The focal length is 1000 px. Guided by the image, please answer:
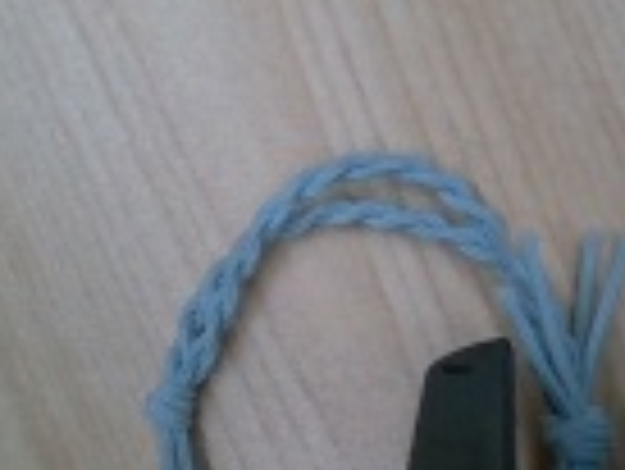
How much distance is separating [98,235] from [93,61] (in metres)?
0.020

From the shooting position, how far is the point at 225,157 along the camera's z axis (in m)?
0.121

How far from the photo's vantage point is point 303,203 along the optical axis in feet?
0.383

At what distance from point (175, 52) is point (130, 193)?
1.7cm

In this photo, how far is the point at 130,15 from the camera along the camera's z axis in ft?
0.410

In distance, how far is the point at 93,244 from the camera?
0.406ft

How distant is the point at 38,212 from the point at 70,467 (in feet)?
0.099

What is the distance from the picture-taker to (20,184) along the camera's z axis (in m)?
0.127

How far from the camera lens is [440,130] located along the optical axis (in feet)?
0.377

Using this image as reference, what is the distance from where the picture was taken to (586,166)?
0.110 metres

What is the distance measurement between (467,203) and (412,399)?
0.023 meters

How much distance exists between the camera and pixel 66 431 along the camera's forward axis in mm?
123

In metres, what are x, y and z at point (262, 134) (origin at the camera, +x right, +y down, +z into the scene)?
(-0.005, -0.011, 0.120)

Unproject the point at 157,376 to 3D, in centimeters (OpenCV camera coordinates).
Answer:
(-1.8, 1.7, 12.1)

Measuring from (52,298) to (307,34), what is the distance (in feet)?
0.141

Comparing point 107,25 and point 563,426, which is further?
point 107,25

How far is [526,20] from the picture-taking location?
0.113m

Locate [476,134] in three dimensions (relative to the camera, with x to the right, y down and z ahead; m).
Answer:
(0.019, -0.011, 0.114)
